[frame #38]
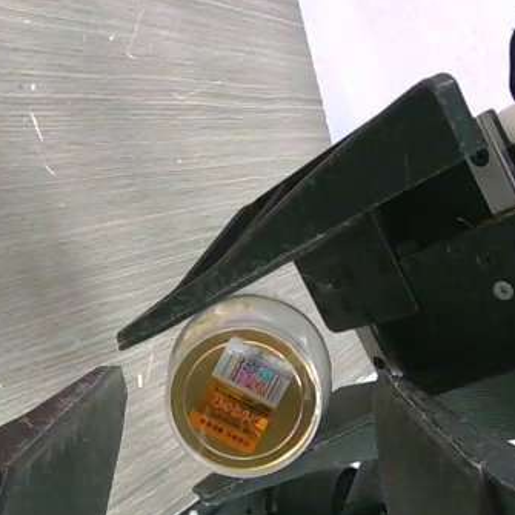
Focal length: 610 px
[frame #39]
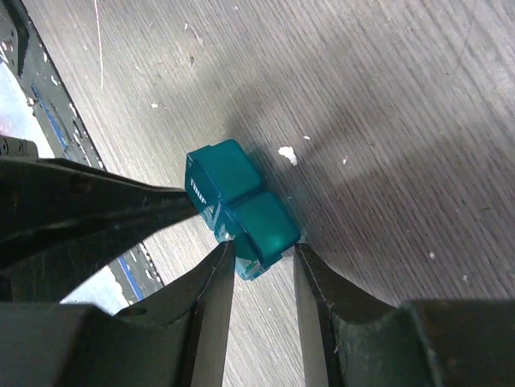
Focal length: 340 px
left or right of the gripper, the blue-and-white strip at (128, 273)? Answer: left
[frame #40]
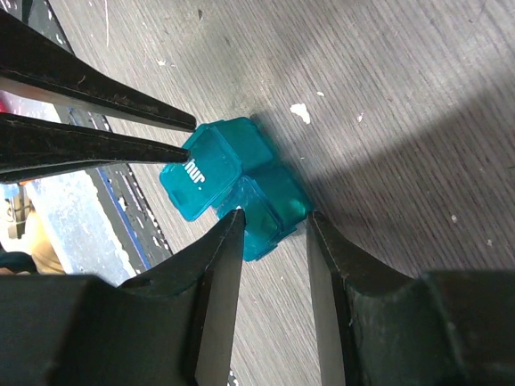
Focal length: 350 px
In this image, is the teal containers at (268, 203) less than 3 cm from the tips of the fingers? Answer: yep
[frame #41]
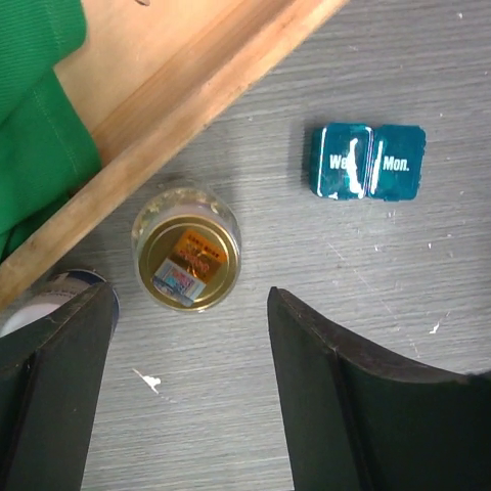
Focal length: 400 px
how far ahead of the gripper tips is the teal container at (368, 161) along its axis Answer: 8.9 cm
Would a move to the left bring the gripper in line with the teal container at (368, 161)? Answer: nope
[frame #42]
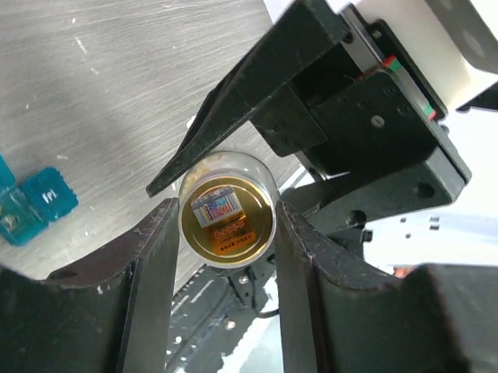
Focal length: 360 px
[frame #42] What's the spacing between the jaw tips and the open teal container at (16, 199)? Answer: 19.2 cm
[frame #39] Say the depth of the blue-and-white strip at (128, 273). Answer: 33.0 cm
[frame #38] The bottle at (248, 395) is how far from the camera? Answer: 15.2 cm
